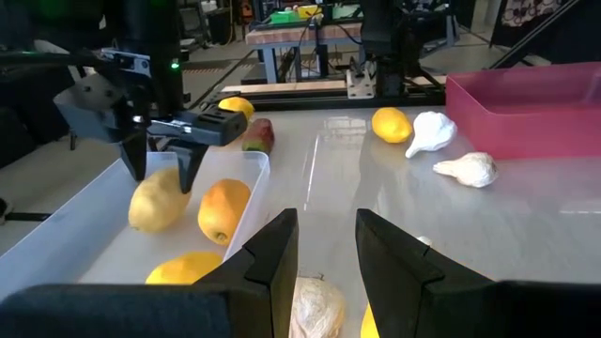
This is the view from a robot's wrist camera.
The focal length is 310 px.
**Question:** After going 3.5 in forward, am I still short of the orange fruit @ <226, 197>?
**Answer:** Yes

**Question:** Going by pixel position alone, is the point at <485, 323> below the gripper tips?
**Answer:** Yes.

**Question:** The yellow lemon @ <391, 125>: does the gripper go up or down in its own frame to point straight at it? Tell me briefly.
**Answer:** Go down.

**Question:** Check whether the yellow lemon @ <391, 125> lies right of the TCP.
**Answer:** Yes

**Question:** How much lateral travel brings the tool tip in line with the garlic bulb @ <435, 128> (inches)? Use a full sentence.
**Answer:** The lateral offset of the garlic bulb @ <435, 128> from the gripper fingertips is 6.6 in right.

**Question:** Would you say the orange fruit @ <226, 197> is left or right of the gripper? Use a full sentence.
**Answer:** Relative to my fingers, the orange fruit @ <226, 197> is on my left.

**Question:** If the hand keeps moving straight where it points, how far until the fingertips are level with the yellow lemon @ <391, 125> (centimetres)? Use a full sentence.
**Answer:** For the fingertips to be even with the yellow lemon @ <391, 125>, the arm must advance 34.6 cm.

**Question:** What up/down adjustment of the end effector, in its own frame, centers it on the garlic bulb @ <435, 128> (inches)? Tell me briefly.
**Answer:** You'd move 1.1 in down.

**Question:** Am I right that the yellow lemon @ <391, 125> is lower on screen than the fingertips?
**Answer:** No.

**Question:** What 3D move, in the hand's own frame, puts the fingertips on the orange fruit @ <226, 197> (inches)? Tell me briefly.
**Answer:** It's 3.4 in left, 2.9 in down and 7.2 in forward.

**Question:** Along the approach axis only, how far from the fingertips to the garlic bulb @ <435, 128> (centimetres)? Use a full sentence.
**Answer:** Along where the gripper points, the separation between its tips and the garlic bulb @ <435, 128> is 30.8 cm.

